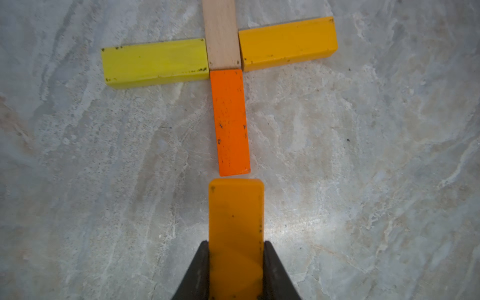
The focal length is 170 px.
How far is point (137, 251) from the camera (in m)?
0.162
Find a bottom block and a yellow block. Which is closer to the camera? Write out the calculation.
Bottom block: pixel (235, 196), depth ~ 8.4 cm
Yellow block: pixel (295, 42), depth ~ 15.4 cm
Comparison: 8.4 < 15.4
Answer: bottom block
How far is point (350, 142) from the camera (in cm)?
17.5
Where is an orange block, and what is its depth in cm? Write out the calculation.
Pixel: (225, 79)
Opposite edges: (215, 123), (246, 121)
Apparent size = sqrt((246 - 215)**2 + (123 - 121)**2) = 31 px
Real size ~ 2.8 cm
Distance from the camera = focal length * real size / apparent size = 170 * 2.8 / 31 = 15.4 cm
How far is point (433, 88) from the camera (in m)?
0.181
